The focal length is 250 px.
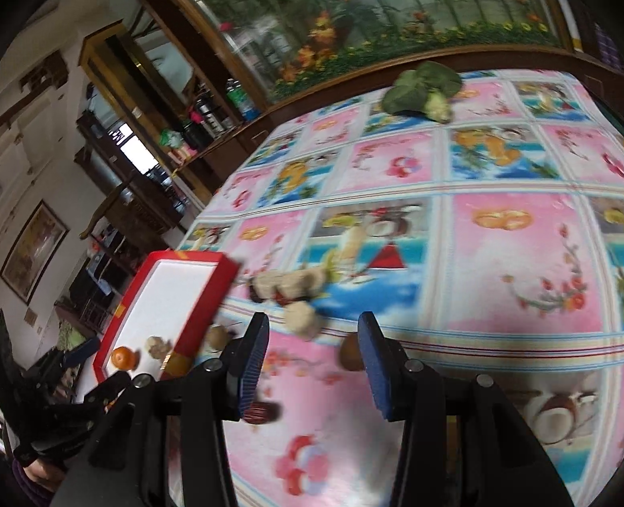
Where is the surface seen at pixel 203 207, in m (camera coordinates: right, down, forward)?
(-1.019, -0.437, 2.145)

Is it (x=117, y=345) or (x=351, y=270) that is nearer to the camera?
(x=351, y=270)

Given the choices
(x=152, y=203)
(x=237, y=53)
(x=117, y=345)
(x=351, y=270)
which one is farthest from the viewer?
(x=152, y=203)

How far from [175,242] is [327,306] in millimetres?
3370

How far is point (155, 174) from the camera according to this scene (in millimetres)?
3413

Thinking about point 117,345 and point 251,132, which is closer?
point 117,345

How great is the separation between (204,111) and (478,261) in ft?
6.535

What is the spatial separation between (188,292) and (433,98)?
1.427ft

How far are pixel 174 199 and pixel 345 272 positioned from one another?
13.646 feet

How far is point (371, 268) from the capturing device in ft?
0.639

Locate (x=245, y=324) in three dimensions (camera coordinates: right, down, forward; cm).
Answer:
(-6.3, 6.8, 22.4)

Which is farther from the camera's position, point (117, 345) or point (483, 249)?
point (117, 345)

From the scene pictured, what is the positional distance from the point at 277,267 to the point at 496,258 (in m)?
0.204

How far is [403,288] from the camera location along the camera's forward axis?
0.168 metres

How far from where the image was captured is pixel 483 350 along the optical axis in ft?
0.365

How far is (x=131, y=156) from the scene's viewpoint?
3.363 metres

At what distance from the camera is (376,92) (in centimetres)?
43.6

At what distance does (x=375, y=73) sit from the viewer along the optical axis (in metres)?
0.917

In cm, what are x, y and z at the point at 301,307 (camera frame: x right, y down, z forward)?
(-0.7, 3.8, 17.1)

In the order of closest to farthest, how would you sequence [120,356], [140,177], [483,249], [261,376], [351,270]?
[483,249], [261,376], [351,270], [120,356], [140,177]

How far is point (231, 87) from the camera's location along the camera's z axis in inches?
47.06

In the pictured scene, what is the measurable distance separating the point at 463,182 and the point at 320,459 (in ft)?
0.836

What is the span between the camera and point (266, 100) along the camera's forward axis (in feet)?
4.266
